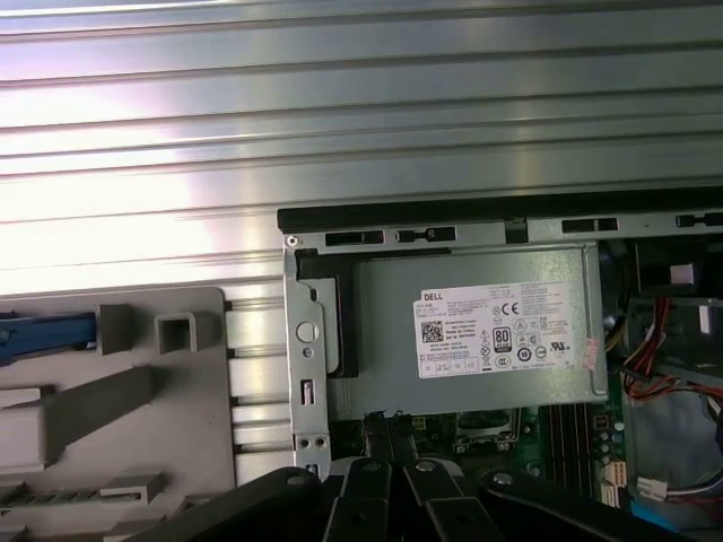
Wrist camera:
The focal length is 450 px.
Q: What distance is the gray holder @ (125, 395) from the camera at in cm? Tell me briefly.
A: It's 32.2 centimetres away.
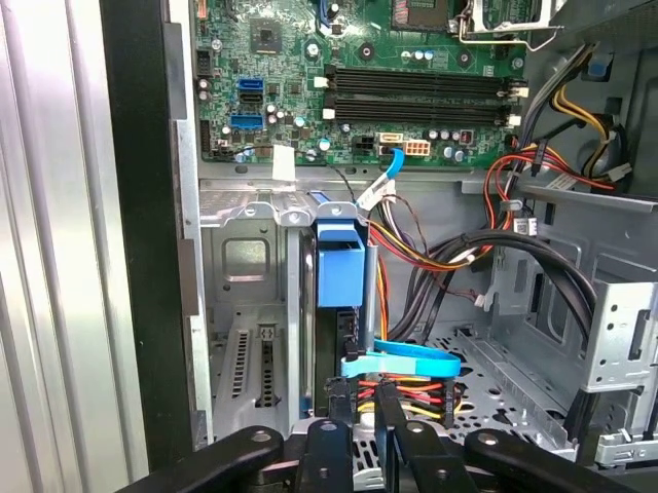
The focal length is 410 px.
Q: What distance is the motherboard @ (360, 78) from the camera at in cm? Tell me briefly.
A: It's 29.9 centimetres away.
